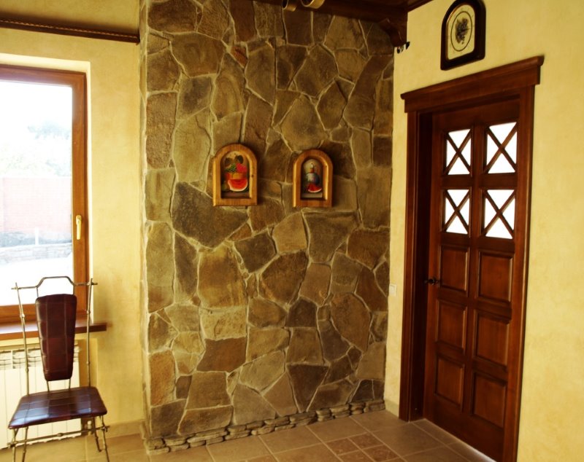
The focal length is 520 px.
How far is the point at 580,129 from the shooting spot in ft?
8.04

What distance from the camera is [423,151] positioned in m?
3.55

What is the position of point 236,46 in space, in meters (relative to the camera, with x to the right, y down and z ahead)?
(-0.35, -1.17, 3.25)

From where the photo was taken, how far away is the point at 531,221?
107 inches

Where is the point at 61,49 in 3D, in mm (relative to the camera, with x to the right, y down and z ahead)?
(-1422, -1124, 3184)

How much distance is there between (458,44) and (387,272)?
5.35 ft

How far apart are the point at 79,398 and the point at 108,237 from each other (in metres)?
1.02

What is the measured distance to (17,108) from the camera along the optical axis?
329cm

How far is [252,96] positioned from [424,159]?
4.11 feet

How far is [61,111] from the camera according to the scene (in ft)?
11.1

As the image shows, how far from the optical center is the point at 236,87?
3.27 metres

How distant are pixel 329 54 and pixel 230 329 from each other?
1.98m

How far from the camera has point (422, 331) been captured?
144 inches

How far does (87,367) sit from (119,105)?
168 cm

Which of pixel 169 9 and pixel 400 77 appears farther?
pixel 400 77

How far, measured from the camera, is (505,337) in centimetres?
303

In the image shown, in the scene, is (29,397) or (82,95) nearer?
(29,397)

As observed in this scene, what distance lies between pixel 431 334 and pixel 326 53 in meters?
2.09

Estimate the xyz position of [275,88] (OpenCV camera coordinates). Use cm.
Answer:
(-11, -94, 339)

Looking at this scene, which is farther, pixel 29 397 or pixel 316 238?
pixel 316 238

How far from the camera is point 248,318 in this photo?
3.40 metres
